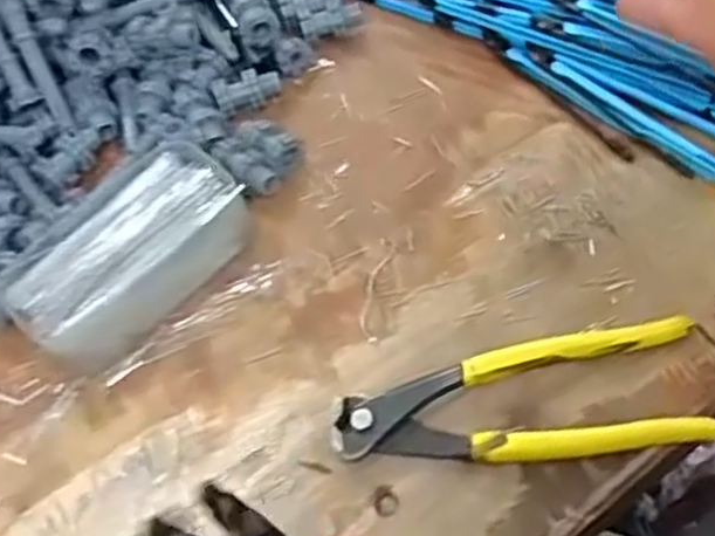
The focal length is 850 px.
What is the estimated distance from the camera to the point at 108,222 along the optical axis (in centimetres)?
45.7

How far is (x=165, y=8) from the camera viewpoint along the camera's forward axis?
53.4cm

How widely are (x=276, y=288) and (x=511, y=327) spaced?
12.4 centimetres

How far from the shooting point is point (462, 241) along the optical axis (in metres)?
0.435

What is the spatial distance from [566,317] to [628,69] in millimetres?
145

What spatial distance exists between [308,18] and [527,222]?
0.199 m

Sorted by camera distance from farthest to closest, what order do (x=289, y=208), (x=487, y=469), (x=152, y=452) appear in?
(x=289, y=208) > (x=152, y=452) > (x=487, y=469)

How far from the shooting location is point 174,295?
17.62 inches

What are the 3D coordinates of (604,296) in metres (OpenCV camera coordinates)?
(0.118, 0.014, 0.398)

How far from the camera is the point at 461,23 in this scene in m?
0.505

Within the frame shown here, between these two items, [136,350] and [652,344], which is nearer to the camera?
[652,344]

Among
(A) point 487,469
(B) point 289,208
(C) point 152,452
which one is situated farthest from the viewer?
(B) point 289,208

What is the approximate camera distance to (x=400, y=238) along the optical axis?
1.461ft

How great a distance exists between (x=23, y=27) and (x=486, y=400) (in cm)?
35.7

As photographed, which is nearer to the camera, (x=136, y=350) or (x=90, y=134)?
(x=136, y=350)

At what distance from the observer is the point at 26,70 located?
529mm

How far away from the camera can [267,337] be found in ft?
1.427

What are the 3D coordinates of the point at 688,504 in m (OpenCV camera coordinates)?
(0.396, 0.284, 1.001)

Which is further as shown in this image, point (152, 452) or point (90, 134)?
point (90, 134)

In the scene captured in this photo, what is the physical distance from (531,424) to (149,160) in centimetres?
24.8

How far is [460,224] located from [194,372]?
0.150 metres

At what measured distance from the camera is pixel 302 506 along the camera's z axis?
0.387 m

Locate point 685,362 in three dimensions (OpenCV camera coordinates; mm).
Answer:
(146, 43, 369)
